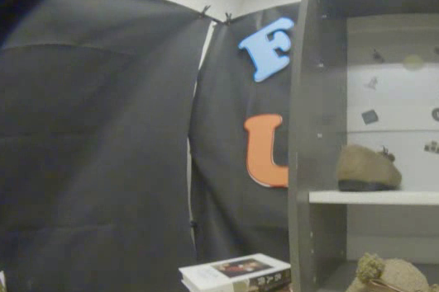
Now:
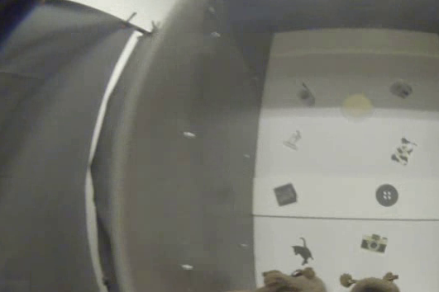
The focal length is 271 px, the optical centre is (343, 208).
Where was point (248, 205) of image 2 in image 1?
[344, 125]
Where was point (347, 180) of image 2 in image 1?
[412, 106]
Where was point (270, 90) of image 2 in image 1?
[352, 54]
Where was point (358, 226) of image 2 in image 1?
[421, 135]
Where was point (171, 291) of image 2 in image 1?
[311, 143]
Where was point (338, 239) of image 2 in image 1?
[408, 145]
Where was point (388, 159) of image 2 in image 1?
[438, 93]
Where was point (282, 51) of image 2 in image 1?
[356, 29]
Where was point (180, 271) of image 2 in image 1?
[315, 135]
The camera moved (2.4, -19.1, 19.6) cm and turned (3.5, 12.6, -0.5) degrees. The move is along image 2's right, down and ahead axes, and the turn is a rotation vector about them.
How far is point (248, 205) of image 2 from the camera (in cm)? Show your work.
Same point in image 1: (344, 125)
Lens distortion: too large to triangulate
Depth ≈ 42.7 cm
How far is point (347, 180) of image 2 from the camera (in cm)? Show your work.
Same point in image 1: (412, 106)
Lens distortion: too large to triangulate
Depth ≈ 44.2 cm
